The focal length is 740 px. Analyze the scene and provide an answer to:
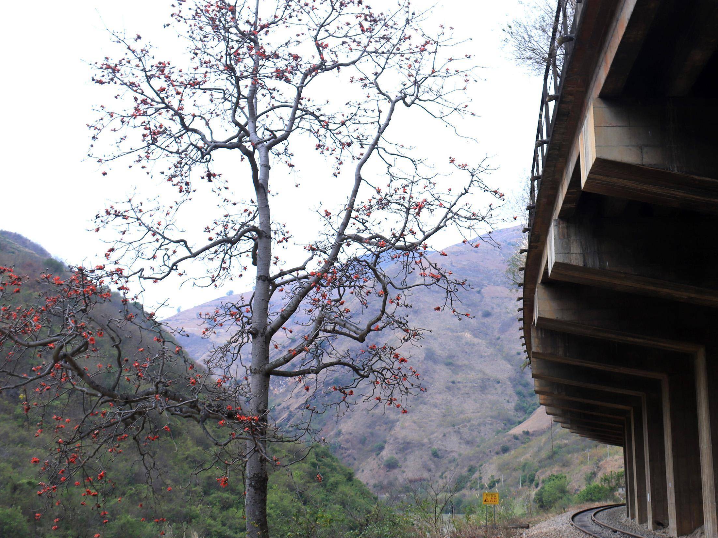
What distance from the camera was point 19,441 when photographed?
3005 centimetres

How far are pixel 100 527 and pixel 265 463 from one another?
689 inches

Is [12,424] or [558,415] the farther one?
[558,415]

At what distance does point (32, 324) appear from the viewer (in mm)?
7333

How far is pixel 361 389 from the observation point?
9488mm

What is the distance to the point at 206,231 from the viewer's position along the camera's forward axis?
33.3ft

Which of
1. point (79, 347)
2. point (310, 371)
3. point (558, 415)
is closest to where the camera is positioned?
point (79, 347)

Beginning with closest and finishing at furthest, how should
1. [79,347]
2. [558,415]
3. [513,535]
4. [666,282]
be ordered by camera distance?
[79,347]
[666,282]
[513,535]
[558,415]

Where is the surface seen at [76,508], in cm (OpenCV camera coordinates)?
(-920, 785, 2553)

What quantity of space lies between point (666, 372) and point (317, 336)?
54.7ft

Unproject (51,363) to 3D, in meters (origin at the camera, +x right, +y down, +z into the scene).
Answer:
(-2.96, 0.91, 7.51)

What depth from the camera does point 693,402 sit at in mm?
22633

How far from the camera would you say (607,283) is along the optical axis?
49.4 ft

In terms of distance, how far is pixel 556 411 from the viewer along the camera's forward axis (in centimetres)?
4454

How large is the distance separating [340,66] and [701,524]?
18.8 m

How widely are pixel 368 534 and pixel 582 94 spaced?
27.5ft

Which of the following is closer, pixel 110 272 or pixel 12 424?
pixel 110 272

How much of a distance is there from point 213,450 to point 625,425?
36.3 m

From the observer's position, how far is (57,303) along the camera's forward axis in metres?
7.60

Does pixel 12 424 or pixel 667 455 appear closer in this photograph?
pixel 667 455

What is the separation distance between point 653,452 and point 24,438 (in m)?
24.6

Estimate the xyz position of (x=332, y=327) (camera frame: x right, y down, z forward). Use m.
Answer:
(-0.34, 0.78, 9.99)

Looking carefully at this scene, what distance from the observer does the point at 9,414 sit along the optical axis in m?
30.5
